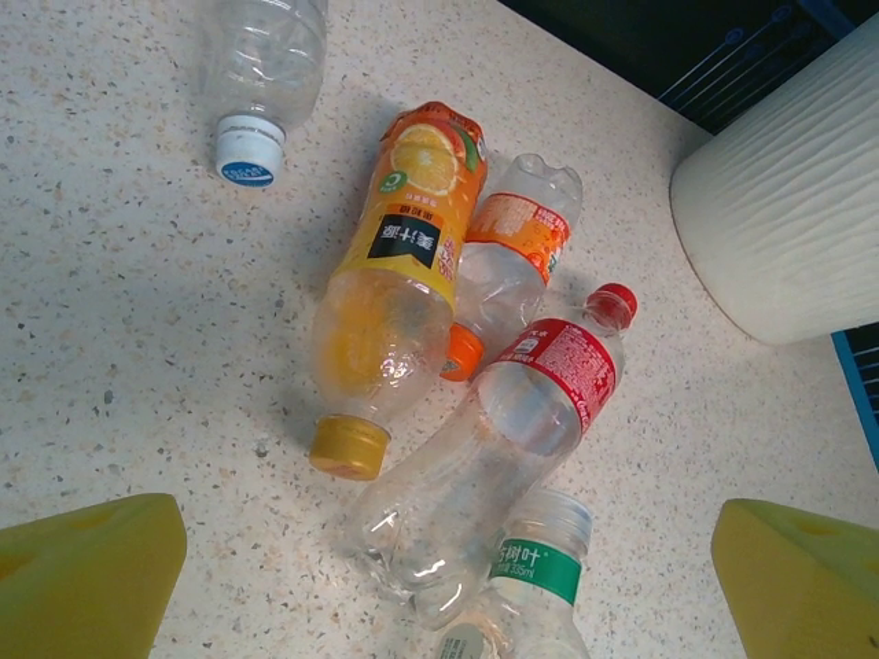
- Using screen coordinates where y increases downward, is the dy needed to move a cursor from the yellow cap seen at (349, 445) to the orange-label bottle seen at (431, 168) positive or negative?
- negative
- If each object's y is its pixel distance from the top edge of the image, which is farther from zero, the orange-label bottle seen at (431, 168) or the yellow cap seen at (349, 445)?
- the yellow cap
